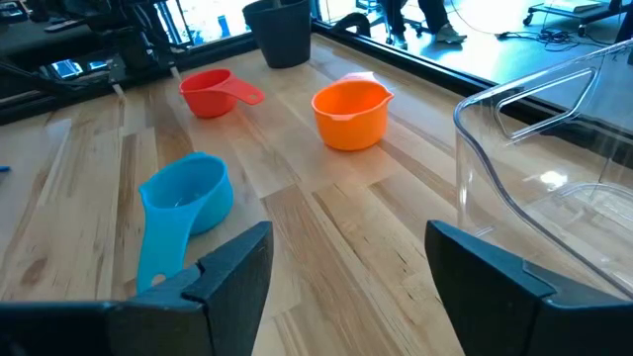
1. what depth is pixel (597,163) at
Roughly 270 millimeters from the viewpoint.
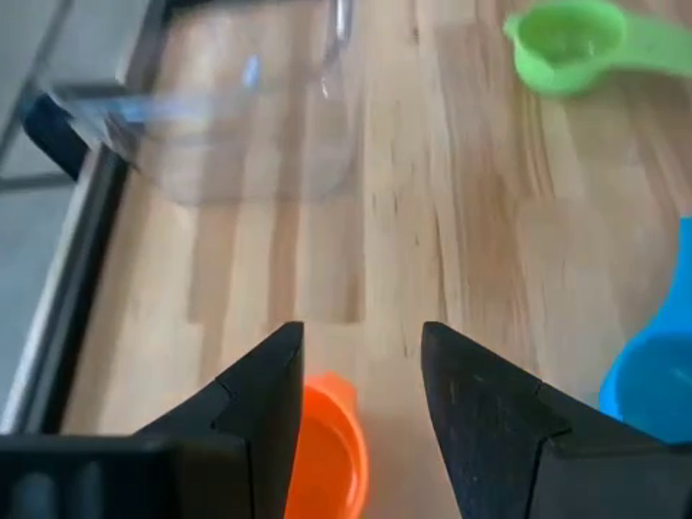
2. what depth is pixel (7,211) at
Roughly 1609 millimeters from the viewpoint.
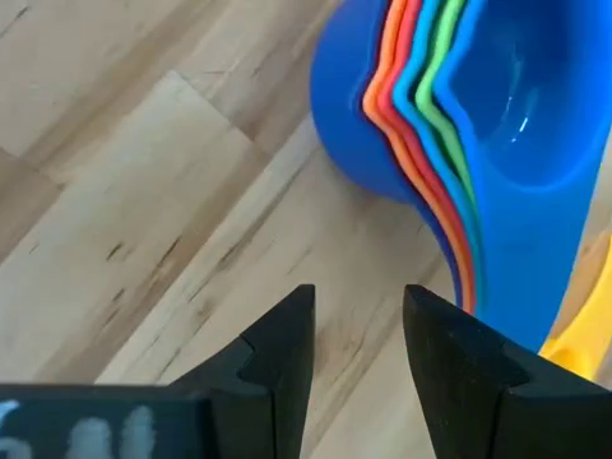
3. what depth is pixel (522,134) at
Roughly 117 millimeters from the viewpoint.
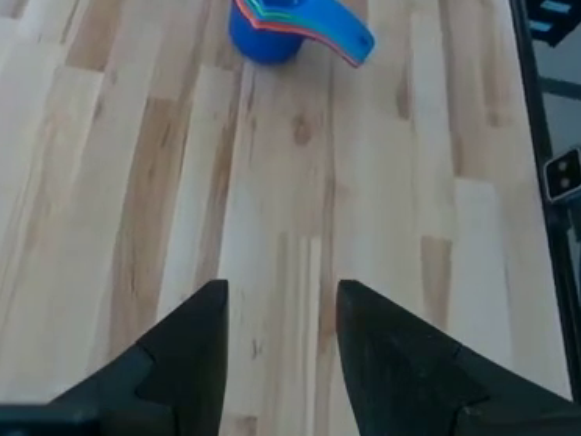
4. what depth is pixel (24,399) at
Roughly 350 millimeters from the viewpoint.
